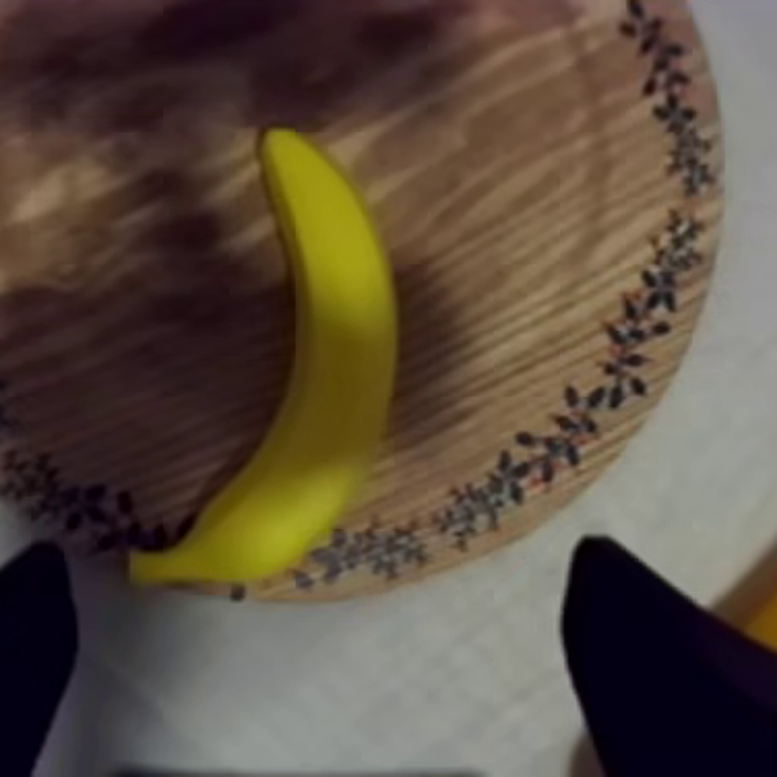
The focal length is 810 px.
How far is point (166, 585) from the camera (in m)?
0.251
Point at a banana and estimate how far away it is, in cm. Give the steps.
Position in the image: (277, 509)
Edge pixels: (230, 582), (353, 187)
Span in pixels = sqrt((353 - 230)**2 + (582 - 187)**2) = 414 px
Physical span ~ 12.4 cm
Distance from the camera = focal length * physical span / span in pixels = 810 * 12.4 / 414 = 24.3 cm
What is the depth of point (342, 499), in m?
0.233
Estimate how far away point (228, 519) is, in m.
0.233
